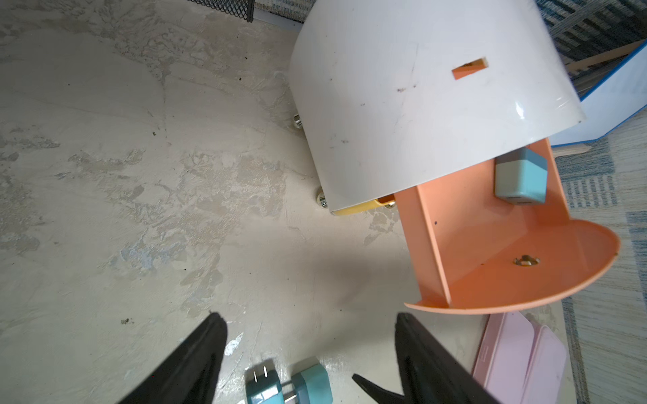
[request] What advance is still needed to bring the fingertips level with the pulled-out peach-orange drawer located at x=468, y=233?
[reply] about 0.11 m
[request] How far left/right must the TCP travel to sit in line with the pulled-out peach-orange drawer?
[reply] 0.15 m to the right
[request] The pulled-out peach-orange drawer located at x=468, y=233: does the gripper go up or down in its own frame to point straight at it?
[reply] down
